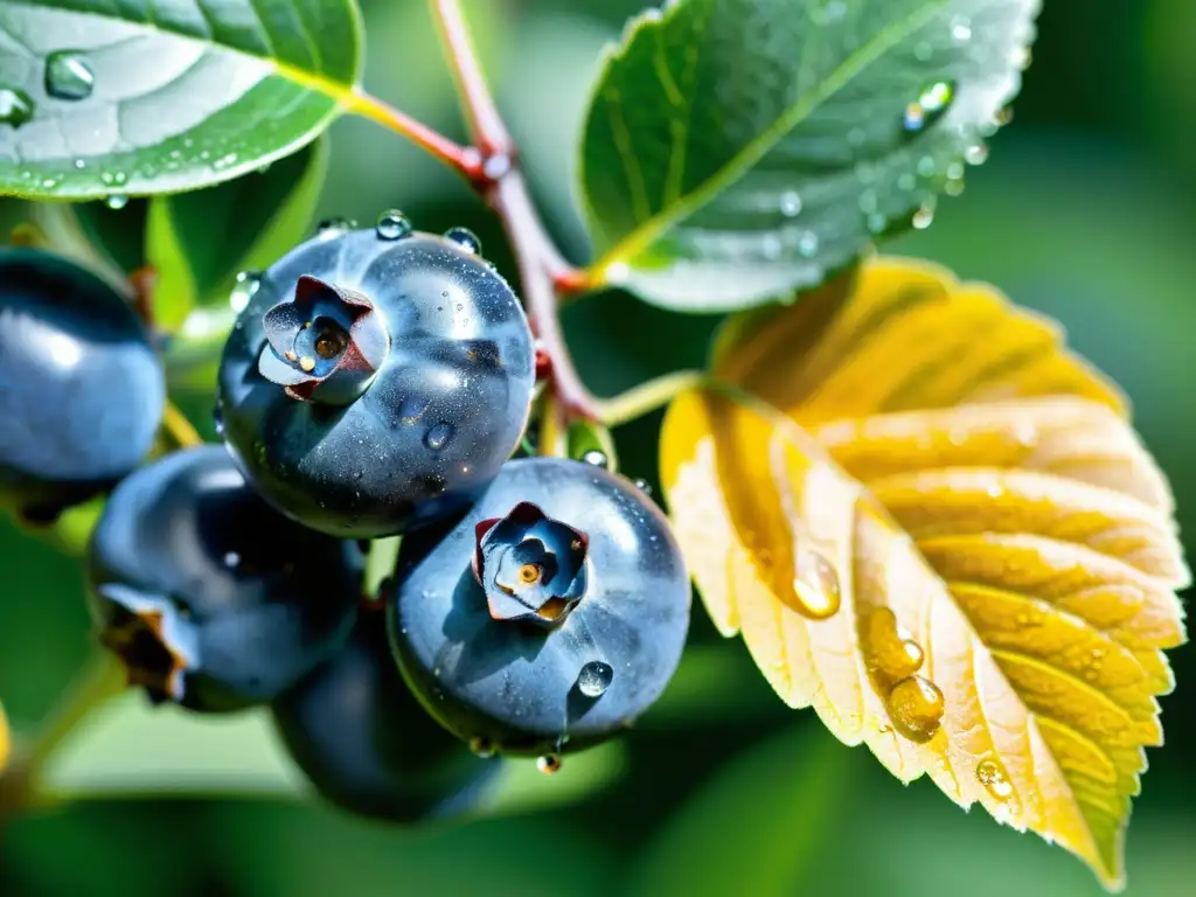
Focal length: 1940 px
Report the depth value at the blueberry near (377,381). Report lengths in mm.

97 mm

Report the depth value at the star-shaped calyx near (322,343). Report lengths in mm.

94 mm

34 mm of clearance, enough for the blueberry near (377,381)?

yes

